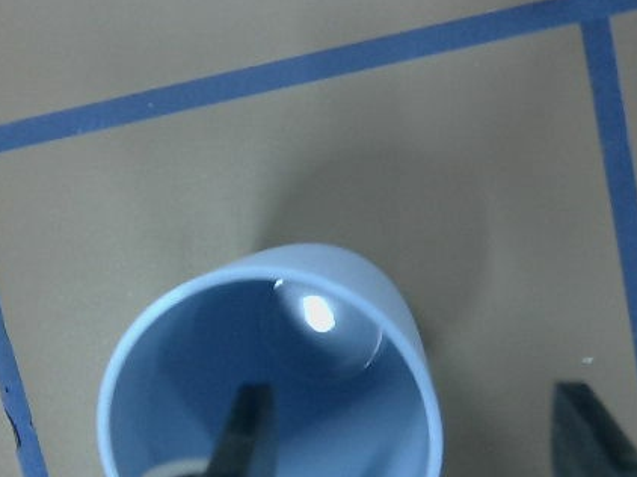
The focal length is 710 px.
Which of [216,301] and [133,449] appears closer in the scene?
[133,449]

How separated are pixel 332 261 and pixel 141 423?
6.8 centimetres

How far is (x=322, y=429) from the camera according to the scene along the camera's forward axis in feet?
0.755

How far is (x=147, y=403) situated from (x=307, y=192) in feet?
0.336

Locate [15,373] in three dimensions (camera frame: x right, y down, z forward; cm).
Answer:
(-11.9, 5.3, 28.5)

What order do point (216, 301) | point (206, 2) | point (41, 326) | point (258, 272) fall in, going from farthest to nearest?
point (41, 326)
point (206, 2)
point (216, 301)
point (258, 272)

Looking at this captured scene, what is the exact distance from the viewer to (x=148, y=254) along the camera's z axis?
271 millimetres

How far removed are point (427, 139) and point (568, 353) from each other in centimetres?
9.4

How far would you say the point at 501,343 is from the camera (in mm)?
258

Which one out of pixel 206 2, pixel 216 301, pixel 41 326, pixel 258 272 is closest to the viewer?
pixel 258 272

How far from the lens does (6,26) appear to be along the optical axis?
0.265 metres

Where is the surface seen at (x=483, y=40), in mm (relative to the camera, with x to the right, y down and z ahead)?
(58, -69, 243)

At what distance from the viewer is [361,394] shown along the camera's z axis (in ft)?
0.799

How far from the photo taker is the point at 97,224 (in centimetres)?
27.2

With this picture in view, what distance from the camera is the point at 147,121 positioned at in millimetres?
264

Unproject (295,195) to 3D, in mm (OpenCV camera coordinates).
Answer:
(-8, -16, 260)

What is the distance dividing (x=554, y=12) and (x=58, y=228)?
19.7 cm

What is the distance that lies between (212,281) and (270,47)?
116 millimetres

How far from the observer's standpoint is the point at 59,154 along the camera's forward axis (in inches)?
10.62

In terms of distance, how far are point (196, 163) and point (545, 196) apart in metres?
0.127

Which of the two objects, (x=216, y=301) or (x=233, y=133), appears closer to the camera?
(x=216, y=301)

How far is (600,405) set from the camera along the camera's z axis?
0.439 ft

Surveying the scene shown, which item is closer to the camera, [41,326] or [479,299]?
[479,299]
